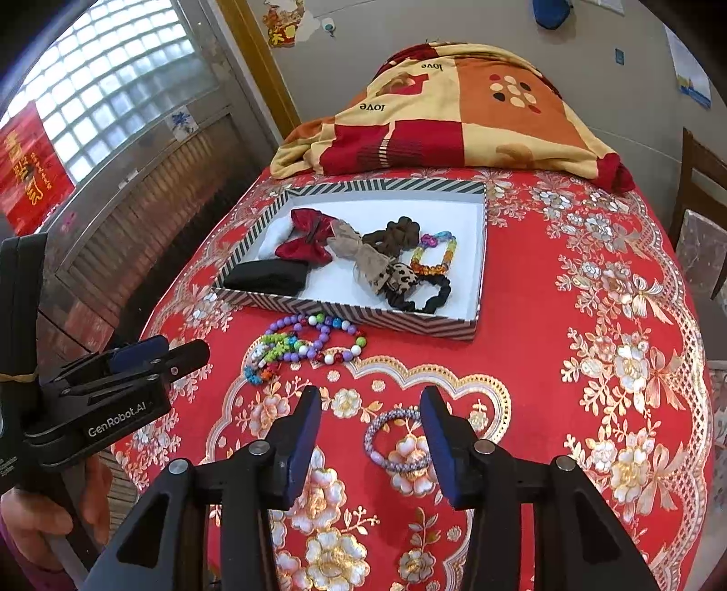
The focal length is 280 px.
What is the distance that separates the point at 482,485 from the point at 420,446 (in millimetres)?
154

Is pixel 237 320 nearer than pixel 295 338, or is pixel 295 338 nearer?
pixel 295 338

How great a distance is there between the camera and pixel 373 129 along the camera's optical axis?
469 millimetres

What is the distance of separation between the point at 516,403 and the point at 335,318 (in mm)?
191

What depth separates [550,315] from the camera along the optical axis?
0.236m

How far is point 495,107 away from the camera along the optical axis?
37.6cm

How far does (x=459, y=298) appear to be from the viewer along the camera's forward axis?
10.74 inches

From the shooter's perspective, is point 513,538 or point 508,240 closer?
point 513,538

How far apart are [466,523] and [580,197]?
1.508 feet

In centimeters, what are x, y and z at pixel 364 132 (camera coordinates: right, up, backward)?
(-0.4, 38.7, -47.5)

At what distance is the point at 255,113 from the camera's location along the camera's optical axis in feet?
2.109

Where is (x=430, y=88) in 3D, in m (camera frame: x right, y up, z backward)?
(0.136, 0.488, -0.423)

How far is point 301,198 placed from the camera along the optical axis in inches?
17.59

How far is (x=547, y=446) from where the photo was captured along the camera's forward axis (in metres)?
0.176

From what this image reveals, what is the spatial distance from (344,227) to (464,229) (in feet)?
0.492

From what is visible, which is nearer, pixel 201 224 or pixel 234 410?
pixel 234 410

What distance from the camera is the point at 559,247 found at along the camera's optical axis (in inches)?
10.83

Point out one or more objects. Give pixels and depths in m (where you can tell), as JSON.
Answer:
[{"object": "red floral tablecloth", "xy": [591, 363], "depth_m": 0.197}, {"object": "lilac beaded bracelet", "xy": [395, 439]}]
